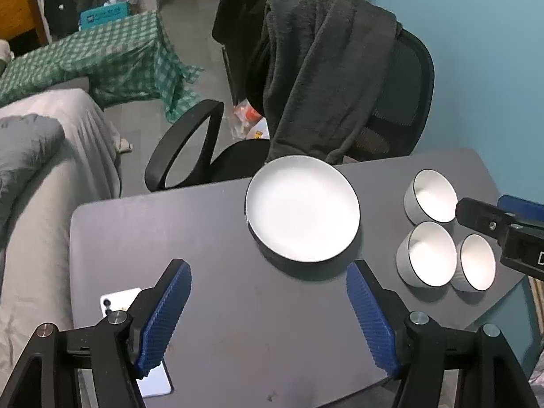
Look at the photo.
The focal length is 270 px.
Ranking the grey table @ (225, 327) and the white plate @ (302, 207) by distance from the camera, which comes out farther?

white plate

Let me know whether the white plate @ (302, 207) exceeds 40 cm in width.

no

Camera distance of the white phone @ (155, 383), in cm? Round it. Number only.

28

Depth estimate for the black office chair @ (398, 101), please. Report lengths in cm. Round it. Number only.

55

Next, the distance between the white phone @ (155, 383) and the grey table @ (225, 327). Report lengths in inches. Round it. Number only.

5

